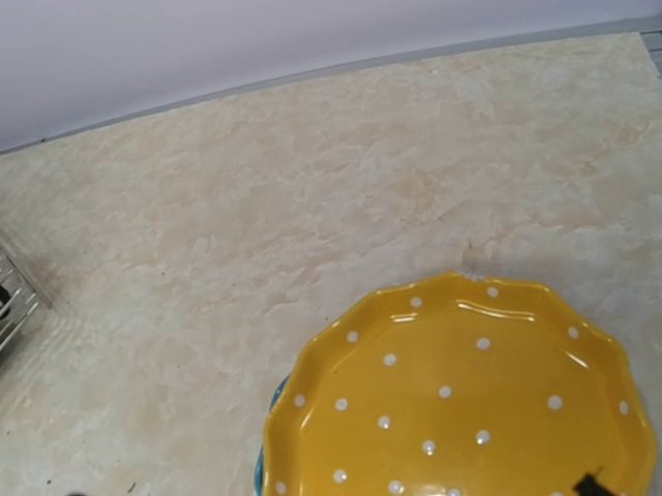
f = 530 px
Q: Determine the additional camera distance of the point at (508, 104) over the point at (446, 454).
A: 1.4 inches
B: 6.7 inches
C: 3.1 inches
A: B
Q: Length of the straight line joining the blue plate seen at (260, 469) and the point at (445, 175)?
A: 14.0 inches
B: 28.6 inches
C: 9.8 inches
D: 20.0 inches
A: C
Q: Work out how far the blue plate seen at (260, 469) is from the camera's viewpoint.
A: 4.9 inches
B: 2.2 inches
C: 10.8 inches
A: C
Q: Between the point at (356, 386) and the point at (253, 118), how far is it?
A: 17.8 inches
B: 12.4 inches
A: B
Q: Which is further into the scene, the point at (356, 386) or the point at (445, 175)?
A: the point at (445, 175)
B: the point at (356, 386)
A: A
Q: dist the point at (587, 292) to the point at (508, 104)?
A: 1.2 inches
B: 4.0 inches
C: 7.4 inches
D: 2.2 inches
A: C
